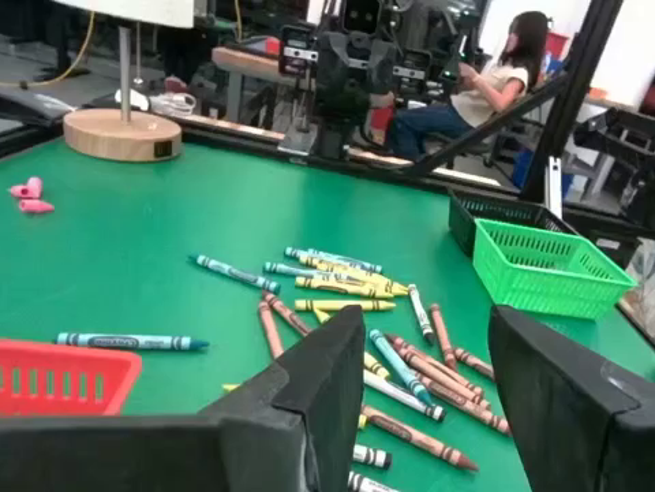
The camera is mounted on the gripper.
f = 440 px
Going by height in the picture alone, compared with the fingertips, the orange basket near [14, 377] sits lower.
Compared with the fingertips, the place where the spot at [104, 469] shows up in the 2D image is lower.
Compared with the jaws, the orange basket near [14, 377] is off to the left.
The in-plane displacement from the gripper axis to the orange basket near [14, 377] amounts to 194 mm left and 77 mm down.
